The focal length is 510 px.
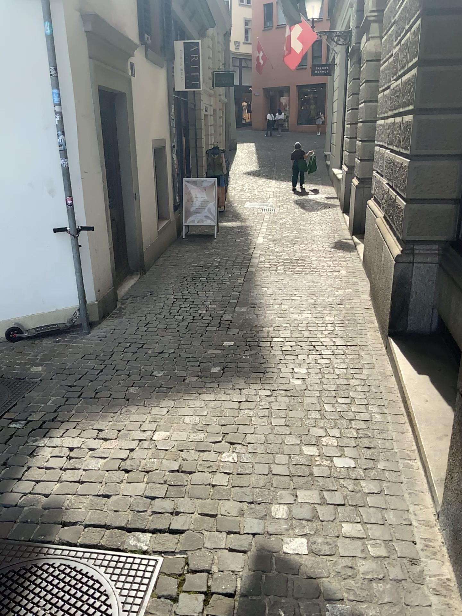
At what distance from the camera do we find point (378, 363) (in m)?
3.96

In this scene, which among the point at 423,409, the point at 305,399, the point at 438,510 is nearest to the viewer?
the point at 438,510

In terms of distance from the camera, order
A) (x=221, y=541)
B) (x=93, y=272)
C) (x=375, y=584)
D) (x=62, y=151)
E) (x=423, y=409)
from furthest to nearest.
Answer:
(x=93, y=272) > (x=62, y=151) > (x=423, y=409) > (x=221, y=541) > (x=375, y=584)

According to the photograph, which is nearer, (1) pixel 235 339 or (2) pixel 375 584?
(2) pixel 375 584

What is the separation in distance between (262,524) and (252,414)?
1037mm

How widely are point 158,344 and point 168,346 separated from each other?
0.36 feet

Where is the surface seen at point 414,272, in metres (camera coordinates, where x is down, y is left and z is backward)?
(-0.23, -1.47, -4.07)

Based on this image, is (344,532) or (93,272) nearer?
(344,532)

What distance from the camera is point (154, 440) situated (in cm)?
290

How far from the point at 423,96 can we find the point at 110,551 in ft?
11.6

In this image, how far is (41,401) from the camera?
341 cm

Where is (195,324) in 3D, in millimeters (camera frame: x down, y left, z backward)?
(225, 335, -4879)

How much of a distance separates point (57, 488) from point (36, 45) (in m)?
3.42

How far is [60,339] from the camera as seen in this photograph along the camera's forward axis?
4539mm

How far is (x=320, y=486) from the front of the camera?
8.15 ft

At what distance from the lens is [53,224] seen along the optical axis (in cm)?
447

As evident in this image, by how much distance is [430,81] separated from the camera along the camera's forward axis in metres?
3.67

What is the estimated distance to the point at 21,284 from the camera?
447cm

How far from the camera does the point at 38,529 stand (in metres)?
2.19

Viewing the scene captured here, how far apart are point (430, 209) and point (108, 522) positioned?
3113 millimetres

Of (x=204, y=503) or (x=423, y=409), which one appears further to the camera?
(x=423, y=409)

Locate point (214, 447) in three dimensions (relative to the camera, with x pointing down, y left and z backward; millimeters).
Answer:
(809, 88, -2826)

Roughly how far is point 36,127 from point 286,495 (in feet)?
11.4
